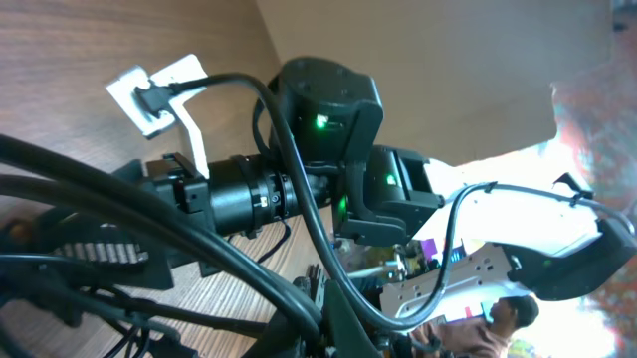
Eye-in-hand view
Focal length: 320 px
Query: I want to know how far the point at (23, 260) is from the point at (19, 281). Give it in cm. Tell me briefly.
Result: Just about 2.7 centimetres.
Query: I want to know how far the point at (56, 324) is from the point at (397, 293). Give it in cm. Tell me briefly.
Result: Just about 39.7 centimetres.
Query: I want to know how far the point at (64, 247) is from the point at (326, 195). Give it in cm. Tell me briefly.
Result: Just about 17.0 centimetres.
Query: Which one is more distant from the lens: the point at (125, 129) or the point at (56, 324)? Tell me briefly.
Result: the point at (125, 129)
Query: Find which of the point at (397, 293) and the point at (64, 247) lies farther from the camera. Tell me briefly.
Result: Farther: the point at (397, 293)
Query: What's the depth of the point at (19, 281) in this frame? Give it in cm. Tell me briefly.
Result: About 18.3 centimetres from the camera.
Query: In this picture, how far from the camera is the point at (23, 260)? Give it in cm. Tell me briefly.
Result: Its depth is about 16.8 centimetres.
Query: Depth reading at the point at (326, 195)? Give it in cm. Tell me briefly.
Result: Roughly 25.3 centimetres.
